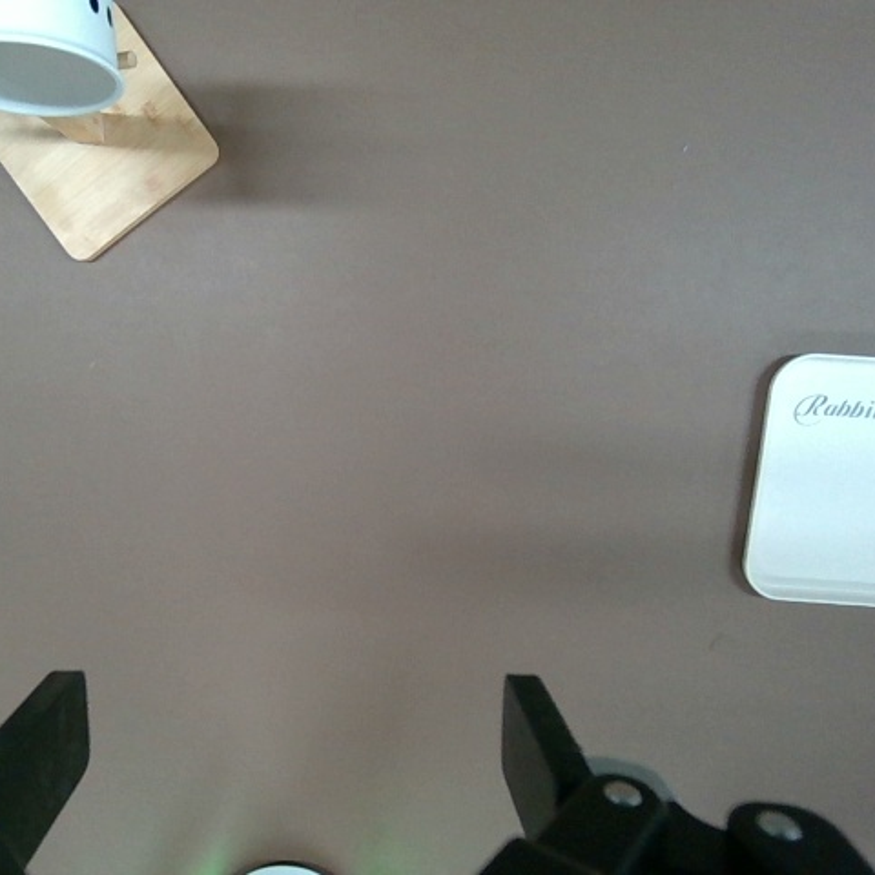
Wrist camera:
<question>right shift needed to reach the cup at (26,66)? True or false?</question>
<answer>false</answer>
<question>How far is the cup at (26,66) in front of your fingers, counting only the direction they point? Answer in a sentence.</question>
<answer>The axial distance from the jaws to the cup at (26,66) is 0.211 m.</answer>
